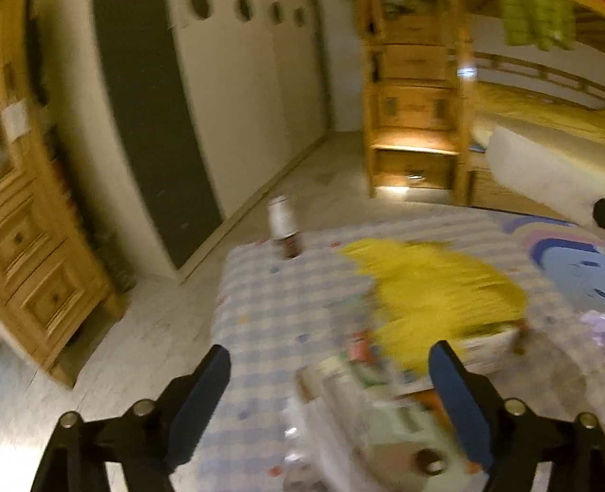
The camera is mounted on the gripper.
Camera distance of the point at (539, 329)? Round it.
The point at (539, 329) sits about 9 in away.

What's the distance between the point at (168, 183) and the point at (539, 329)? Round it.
approx 45 in

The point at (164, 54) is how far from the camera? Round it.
Depth: 33 in.

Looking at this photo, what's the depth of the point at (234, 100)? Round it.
I'd say 51 in.

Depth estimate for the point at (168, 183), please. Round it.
40 in.

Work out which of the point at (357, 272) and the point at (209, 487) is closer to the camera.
The point at (209, 487), I think.

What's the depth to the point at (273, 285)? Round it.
Maybe 15 in.

